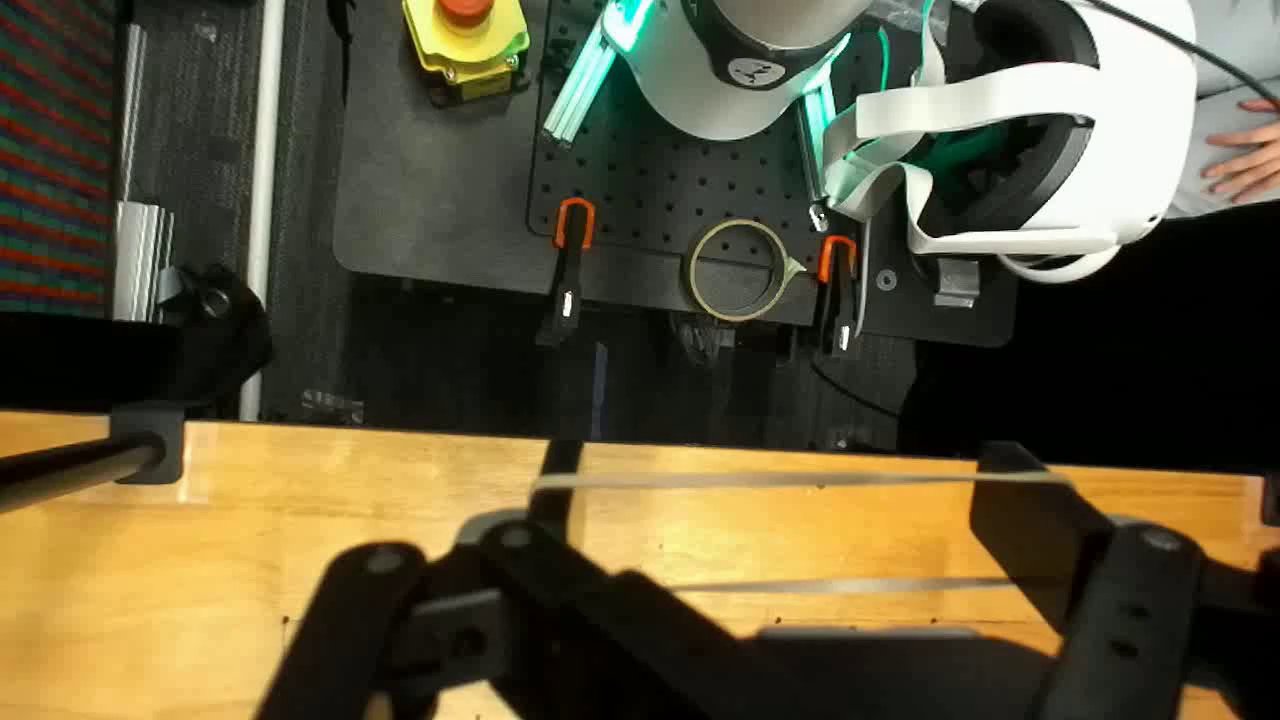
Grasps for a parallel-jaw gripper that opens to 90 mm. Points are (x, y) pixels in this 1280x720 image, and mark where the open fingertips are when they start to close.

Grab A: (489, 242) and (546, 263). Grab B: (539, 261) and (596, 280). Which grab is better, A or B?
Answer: B

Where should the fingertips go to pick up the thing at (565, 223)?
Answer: [[542, 268], [590, 278]]

